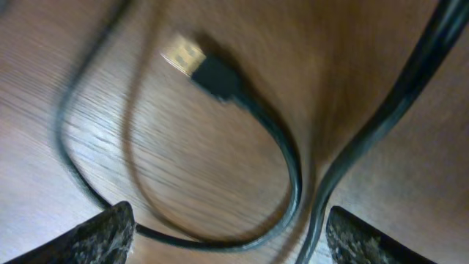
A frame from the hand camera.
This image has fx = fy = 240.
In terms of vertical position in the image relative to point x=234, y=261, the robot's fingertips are further up.
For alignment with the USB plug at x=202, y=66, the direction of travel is left.
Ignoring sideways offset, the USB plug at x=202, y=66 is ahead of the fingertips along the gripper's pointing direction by 0.036 m.
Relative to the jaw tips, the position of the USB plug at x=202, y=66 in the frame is higher.
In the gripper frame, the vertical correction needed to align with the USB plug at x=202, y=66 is 0.052 m up.
